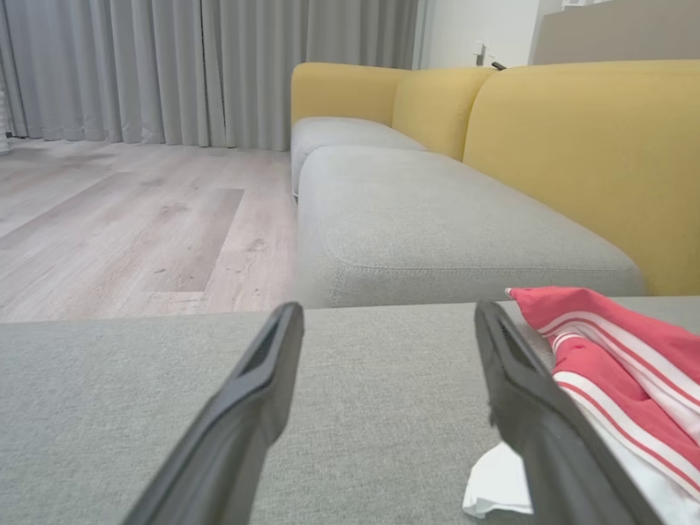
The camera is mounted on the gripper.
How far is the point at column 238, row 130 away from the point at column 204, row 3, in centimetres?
87.2
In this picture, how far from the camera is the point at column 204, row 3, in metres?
3.150
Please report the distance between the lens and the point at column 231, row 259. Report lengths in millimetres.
1443
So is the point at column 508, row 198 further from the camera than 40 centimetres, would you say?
Yes.
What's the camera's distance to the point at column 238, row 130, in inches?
136.9
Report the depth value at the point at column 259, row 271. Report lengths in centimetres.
137.6
